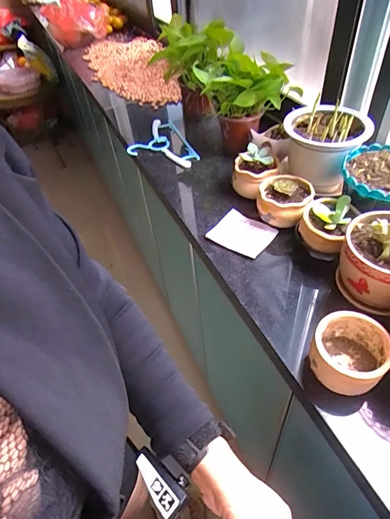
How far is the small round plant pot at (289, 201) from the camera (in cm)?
66.4
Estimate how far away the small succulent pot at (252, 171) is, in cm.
71.9
